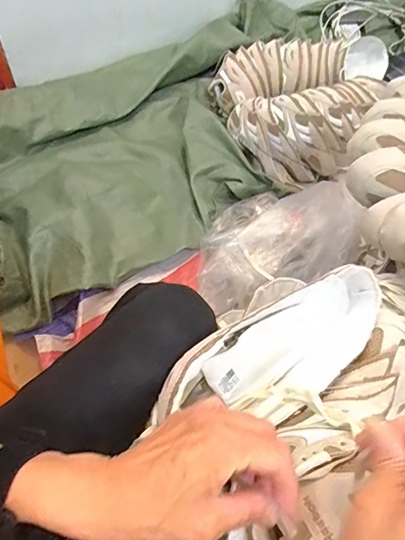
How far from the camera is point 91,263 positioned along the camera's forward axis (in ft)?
2.815

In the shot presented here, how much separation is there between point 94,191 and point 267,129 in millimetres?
426

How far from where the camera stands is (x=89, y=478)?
24.7 cm

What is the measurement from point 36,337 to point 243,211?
1.660ft

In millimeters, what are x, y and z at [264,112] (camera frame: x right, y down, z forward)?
(147, -375, 1026)

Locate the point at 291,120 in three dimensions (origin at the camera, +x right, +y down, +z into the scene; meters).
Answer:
(0.208, -0.349, 1.011)

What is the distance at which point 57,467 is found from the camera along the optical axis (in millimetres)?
253

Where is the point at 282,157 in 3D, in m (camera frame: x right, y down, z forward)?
(0.195, -0.273, 1.052)

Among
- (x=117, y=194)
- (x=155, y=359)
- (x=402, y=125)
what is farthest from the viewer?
(x=117, y=194)

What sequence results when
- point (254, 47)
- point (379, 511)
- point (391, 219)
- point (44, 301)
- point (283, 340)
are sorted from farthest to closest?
point (254, 47), point (44, 301), point (391, 219), point (283, 340), point (379, 511)

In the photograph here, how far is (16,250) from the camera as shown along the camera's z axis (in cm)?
91.6

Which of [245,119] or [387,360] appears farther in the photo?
[245,119]

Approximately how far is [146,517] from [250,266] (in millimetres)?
652

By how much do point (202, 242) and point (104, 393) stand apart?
1.953 feet

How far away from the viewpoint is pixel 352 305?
0.457 metres

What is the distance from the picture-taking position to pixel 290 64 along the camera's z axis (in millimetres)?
1110

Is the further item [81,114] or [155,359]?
[81,114]

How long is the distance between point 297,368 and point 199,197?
2.045ft

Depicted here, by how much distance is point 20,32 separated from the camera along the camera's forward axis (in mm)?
1032

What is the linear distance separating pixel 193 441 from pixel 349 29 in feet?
5.029

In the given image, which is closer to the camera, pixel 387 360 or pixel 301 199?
pixel 387 360

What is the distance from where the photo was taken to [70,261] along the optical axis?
0.860 metres

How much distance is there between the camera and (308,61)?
3.689ft
